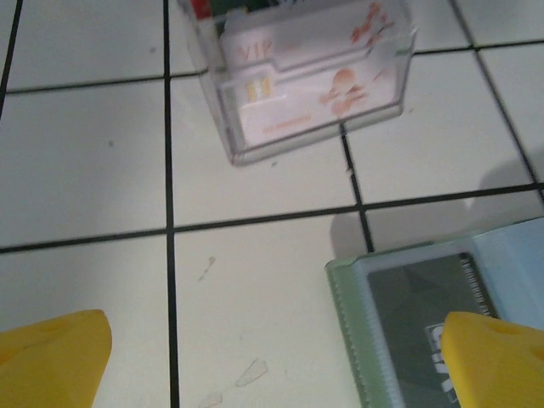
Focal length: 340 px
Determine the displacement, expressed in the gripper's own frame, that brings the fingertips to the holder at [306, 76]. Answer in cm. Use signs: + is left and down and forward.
(-1.6, -5.5, 11.2)

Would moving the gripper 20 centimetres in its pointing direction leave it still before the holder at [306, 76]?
no

